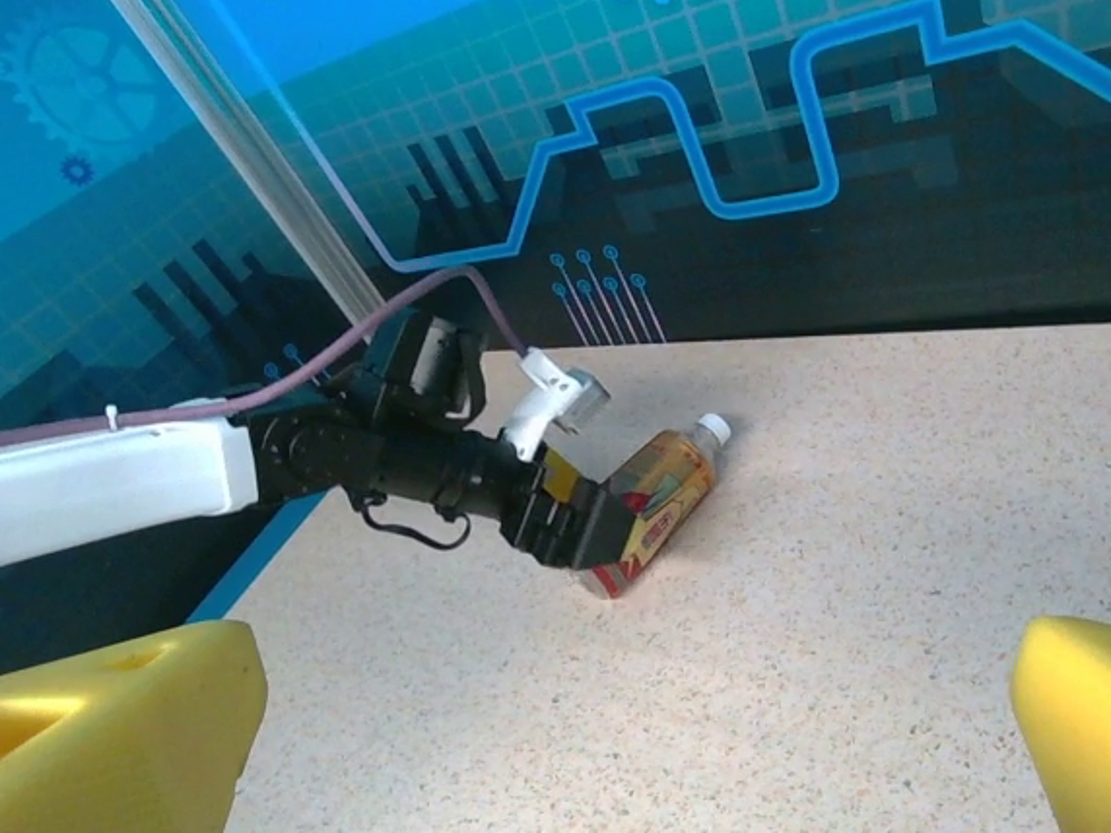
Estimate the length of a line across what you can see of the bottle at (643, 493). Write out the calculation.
Actual size ≈ 6.7 cm
Opposite edges: (617, 471), (679, 523)
Apparent size = sqrt((679 - 617)^2 + (523 - 471)^2) = 81 px
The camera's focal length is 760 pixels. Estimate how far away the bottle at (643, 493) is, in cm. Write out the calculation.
Distance from the camera = focal length * actual size / apparent size = 760 * 6.7 / 81 = 62.9 cm
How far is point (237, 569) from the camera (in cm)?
88.7
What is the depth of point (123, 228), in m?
0.82
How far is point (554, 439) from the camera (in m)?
0.82
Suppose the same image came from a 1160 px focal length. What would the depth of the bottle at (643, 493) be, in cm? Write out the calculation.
Distance from the camera = focal length * actual size / apparent size = 1160 * 6.7 / 81 = 96.0 cm
